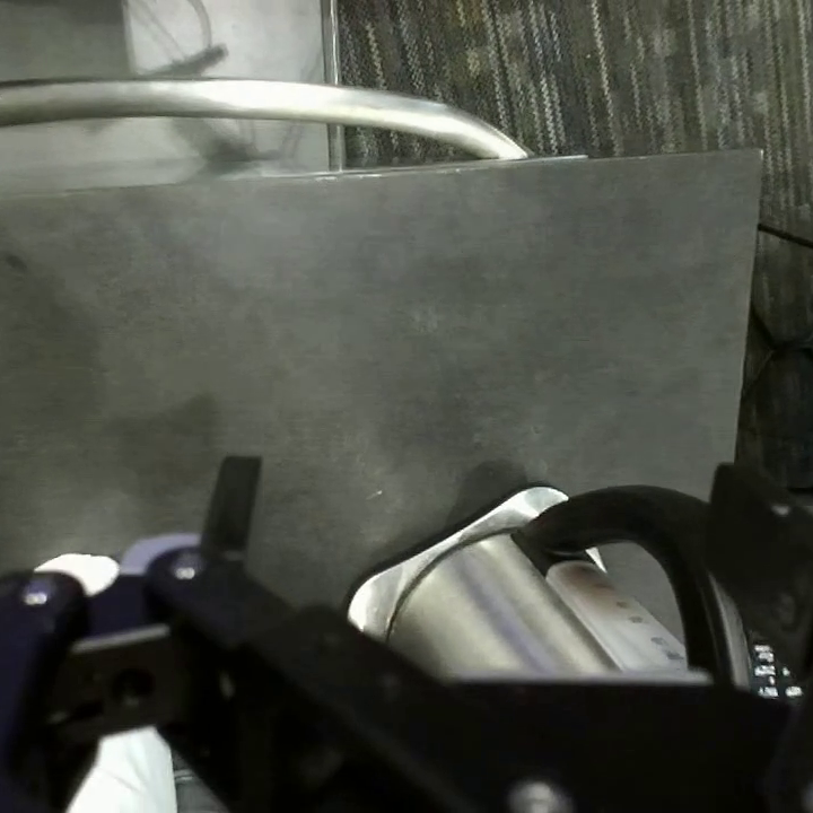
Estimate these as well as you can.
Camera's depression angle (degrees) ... 66
